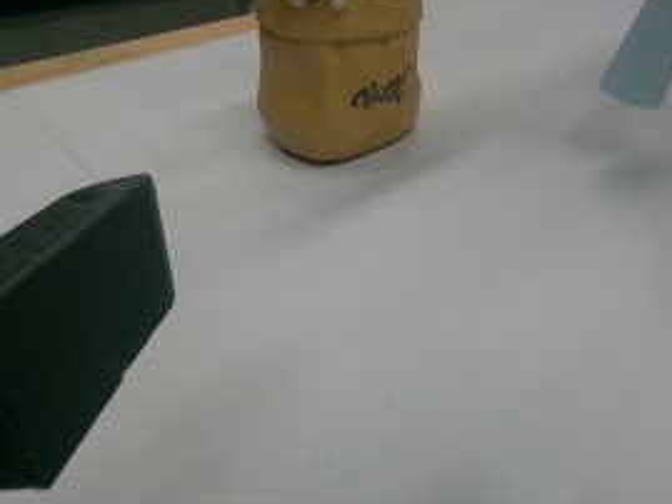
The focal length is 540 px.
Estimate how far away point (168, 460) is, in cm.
14.4
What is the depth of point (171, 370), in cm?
16.7
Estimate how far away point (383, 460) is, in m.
0.146
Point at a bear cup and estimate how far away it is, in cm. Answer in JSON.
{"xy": [338, 103], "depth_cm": 24.6}
